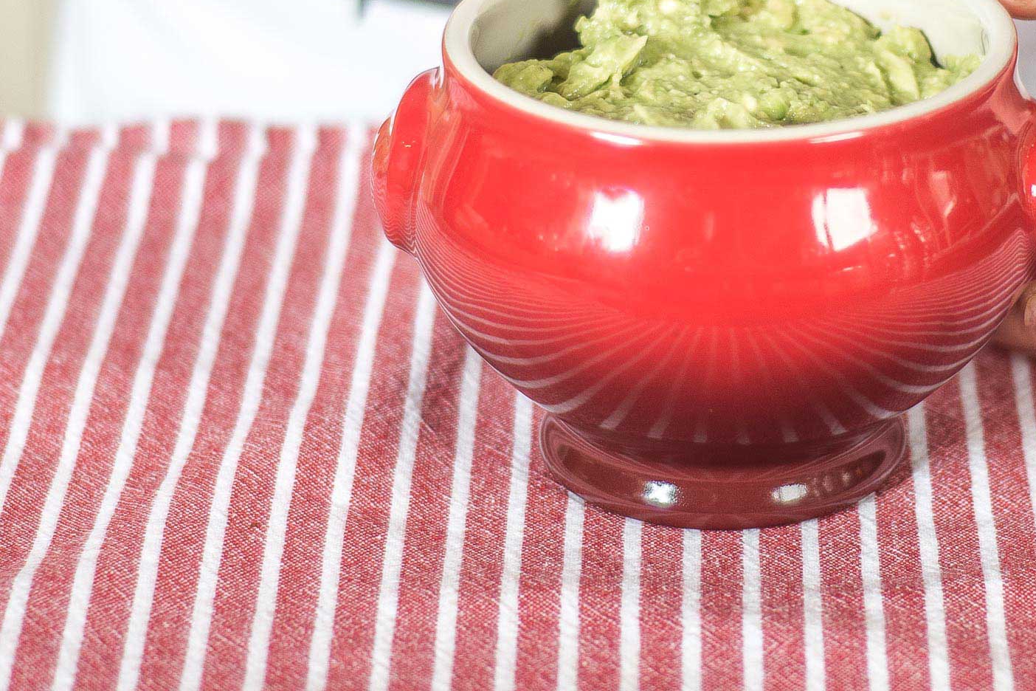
length (the bowl's pedestal foot): 2.5 inches
depth at the red ceramic bowl seen at column 724, row 242: 16.7 inches
the bowl's pedestal foot depth estimate: 18.3 inches
